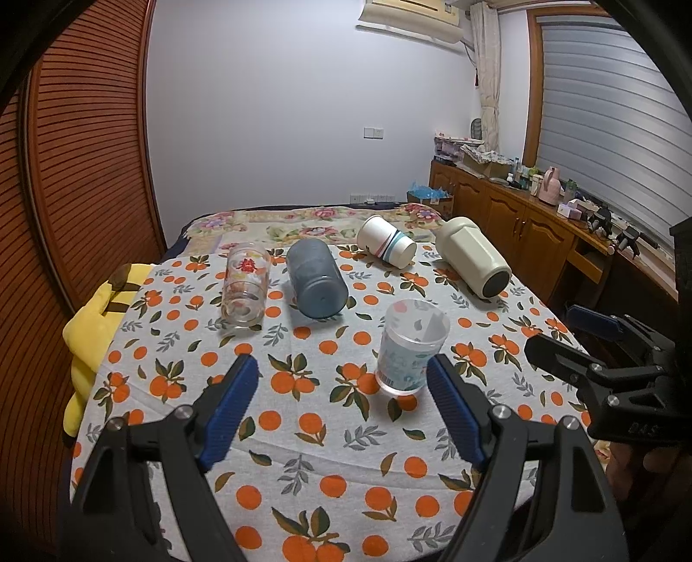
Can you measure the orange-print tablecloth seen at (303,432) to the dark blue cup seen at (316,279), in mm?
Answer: 167mm
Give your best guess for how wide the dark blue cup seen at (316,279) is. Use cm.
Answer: 6.1cm
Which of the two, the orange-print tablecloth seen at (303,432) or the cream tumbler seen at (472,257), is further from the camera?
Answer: the cream tumbler
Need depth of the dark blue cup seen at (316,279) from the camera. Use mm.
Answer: 302mm
